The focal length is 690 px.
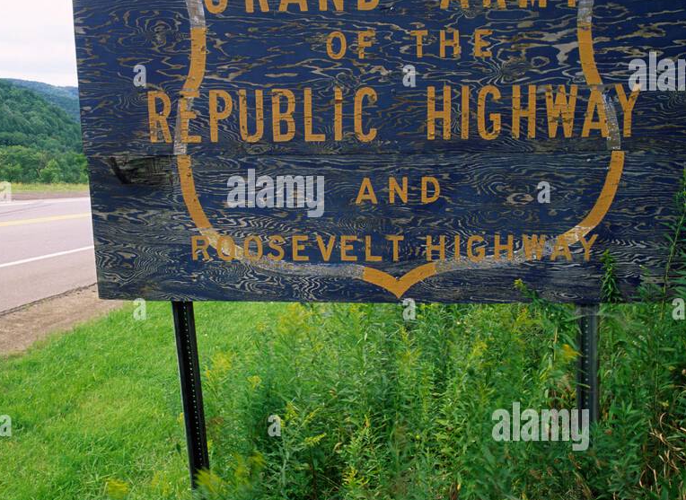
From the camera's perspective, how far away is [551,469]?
2664mm

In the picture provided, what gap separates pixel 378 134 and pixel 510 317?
51.2 inches

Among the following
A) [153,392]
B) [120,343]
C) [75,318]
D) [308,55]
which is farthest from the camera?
[75,318]

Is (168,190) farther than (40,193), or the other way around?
(40,193)

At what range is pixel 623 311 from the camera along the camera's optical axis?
3.24 m

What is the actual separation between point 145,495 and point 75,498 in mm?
390

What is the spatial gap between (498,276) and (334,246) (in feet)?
2.38

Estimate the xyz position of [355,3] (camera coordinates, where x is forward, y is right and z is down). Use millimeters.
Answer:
(2882, 47, -1038)

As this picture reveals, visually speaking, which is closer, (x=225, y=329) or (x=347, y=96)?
(x=347, y=96)

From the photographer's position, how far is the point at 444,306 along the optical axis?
4.50 metres

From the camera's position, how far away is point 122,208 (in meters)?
3.00

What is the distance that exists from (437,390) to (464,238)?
90cm

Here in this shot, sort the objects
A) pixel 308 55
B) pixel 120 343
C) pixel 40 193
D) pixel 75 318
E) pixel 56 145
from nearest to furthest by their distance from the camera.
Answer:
1. pixel 308 55
2. pixel 120 343
3. pixel 75 318
4. pixel 40 193
5. pixel 56 145

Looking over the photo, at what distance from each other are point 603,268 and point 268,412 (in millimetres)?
1788

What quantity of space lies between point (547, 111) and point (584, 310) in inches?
34.1

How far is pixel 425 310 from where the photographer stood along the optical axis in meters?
4.23

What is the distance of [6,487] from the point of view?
3568 millimetres

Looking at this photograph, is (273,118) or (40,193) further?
(40,193)

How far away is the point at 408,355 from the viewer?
3.43 m

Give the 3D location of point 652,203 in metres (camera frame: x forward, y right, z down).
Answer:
(3.05, 1.30, -0.20)

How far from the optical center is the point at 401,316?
4.21 m

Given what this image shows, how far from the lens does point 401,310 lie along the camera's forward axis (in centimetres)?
439

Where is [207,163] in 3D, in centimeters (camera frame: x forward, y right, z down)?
(295, -59, -38)
